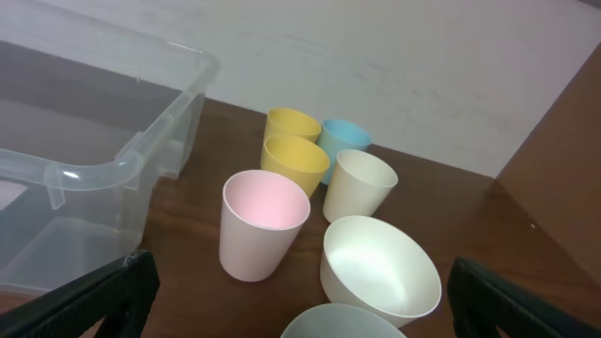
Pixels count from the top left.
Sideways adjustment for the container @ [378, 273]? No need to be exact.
0.09 m right.

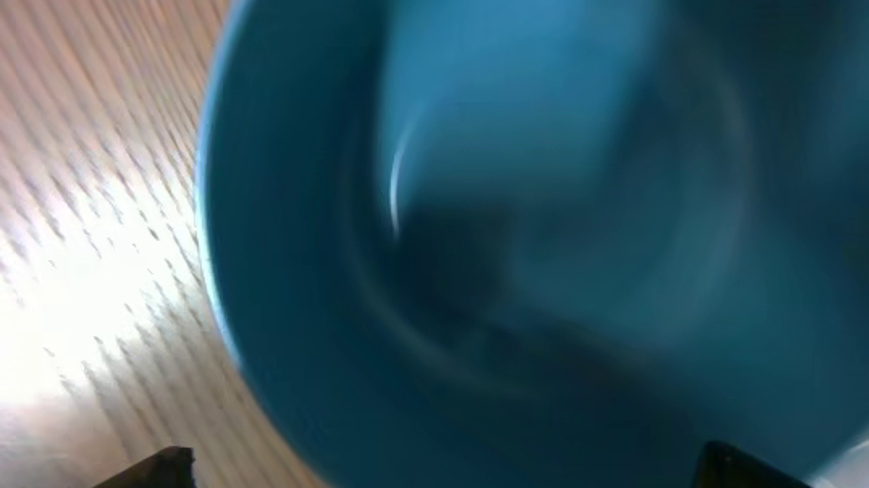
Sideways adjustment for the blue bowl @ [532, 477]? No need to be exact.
0.03 m right.

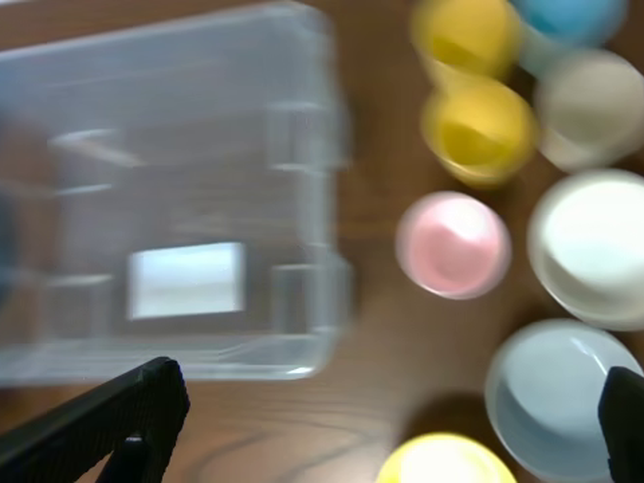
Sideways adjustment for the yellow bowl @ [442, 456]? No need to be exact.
0.05 m right.

